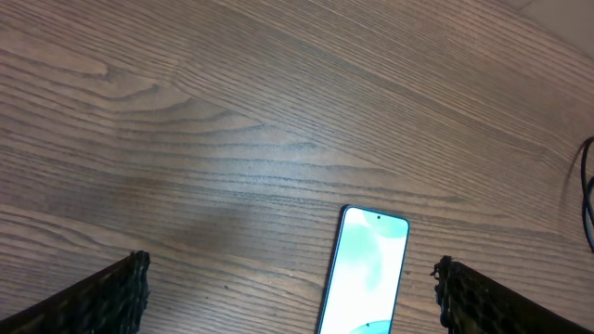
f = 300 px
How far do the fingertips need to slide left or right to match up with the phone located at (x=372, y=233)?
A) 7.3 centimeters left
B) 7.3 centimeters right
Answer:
B)
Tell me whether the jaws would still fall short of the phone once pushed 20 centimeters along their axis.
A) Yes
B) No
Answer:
B)
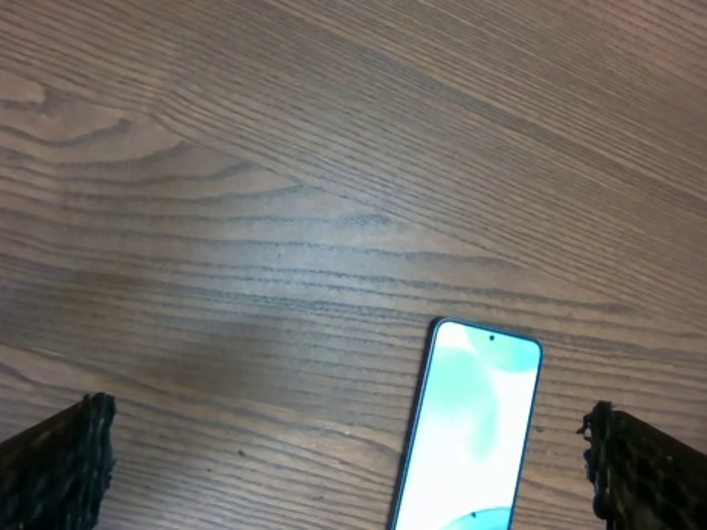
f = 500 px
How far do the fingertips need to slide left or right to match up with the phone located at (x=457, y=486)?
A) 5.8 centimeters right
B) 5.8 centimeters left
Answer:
A)
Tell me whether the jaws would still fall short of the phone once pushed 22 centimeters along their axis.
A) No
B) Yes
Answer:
A)
